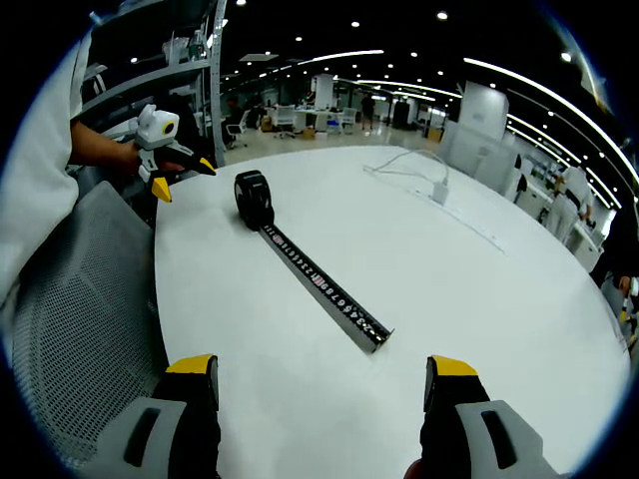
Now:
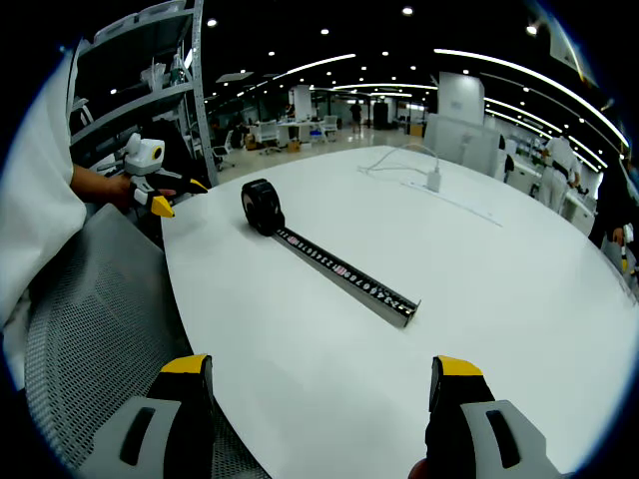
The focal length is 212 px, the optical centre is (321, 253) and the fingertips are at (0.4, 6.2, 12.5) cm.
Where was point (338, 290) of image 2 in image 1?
[313, 302]
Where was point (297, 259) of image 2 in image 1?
[278, 261]
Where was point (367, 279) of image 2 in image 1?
[344, 295]
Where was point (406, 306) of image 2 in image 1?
[378, 332]
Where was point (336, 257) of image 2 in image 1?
[317, 266]
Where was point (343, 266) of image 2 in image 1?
[322, 277]
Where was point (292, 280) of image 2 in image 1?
[268, 284]
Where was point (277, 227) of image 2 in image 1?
[265, 222]
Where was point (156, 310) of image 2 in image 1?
[137, 298]
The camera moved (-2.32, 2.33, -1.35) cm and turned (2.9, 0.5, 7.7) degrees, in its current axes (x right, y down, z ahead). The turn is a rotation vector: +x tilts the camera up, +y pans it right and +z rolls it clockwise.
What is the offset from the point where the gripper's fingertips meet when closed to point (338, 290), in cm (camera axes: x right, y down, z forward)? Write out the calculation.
In image 1: (313, 302)
Lens distortion: small
Without the rotation = (313, 302) rotated by (-2.9, -0.5, -7.7) degrees = (318, 314)
Disparity in y = 314 − 290 = 24 px
Pixels from centre = 314 − 253 = 61 px
Depth = (focal length × move down − pixels from centre × move ahead) / disparity = (212 × 2.33 − 61 × (-1.35)) / 24 = (493.96 − (-82.35)) / 24 = 576.31 / 24 = 24.0 cm
Right of the camera ≈ 2.0 cm
Down from the camera ≈ 4.4 cm
From the fingertips = (right, down, depth) − fingertips = (2.0, 4.4, 24.0) − (0.4, 6.2, 12.5) = (1.6, -1.8, 11.5) cm
Between the fingers? no
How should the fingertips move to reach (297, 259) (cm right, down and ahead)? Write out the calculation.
In image 1: (278, 261)
Lens distortion: small
Without the rotation = (278, 261) rotated by (-2.9, -0.5, -7.7) degrees = (278, 278)
Disparity in x = 278 − 297 = -19 px
Pixels from centre = 278 − 321 = -43 px
Depth = (focal length × move right − pixels from centre × move ahead) / disparity = (212 × (-2.32) − (-43) × (-1.35)) / (-19) = (-491.84 − 58.05) / (-19) = -549.89 / (-19) = 28.9 cm
Right of the camera ≈ -3.4 cm
Down from the camera ≈ 1.0 cm
From the fingertips = (right, down, depth) − fingertips = (-3.4, 1.0, 28.9) − (0.4, 6.2, 12.5) = (-3.8, -5.2, 16.4) cm
Between the fingers? no
